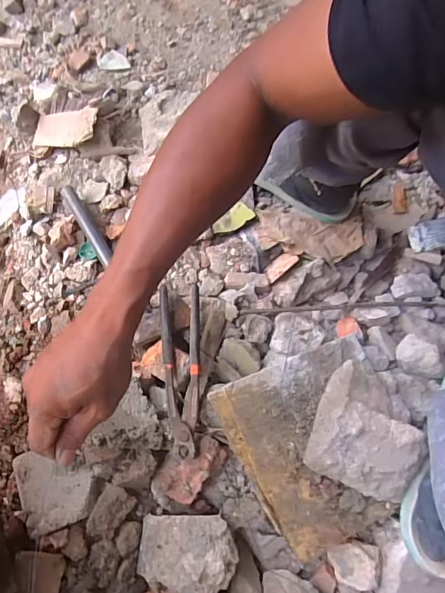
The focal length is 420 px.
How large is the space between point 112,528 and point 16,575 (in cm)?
11.6

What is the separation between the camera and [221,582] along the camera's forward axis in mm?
474

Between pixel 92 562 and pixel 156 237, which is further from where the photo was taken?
pixel 92 562

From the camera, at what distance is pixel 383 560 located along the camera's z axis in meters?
0.534

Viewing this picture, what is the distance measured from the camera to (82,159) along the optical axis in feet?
2.113

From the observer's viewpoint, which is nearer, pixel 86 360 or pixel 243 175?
pixel 86 360

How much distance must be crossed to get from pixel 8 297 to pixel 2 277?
0.144 ft

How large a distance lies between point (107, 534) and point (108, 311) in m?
0.338

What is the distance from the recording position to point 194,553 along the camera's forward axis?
1.557 feet

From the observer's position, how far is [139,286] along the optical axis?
0.324 metres

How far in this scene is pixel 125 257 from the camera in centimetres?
32.7

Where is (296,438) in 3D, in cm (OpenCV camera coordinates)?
(7.8, 16.7, 52.9)

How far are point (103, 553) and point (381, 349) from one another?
44.1 centimetres

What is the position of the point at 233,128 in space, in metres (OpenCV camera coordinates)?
(0.004, -0.128, 0.318)

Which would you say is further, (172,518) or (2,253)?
(2,253)

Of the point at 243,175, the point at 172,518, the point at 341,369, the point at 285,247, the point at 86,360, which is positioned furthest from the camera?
the point at 285,247

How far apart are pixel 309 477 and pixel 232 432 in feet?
0.327

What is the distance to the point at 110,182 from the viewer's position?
0.635 metres

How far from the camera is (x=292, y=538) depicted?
500 mm

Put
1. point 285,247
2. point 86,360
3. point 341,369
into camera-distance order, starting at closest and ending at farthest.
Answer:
1. point 86,360
2. point 341,369
3. point 285,247

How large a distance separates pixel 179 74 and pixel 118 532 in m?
0.750

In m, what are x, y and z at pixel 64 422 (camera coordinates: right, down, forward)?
(-0.128, 0.099, 0.317)

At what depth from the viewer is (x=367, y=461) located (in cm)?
50.4
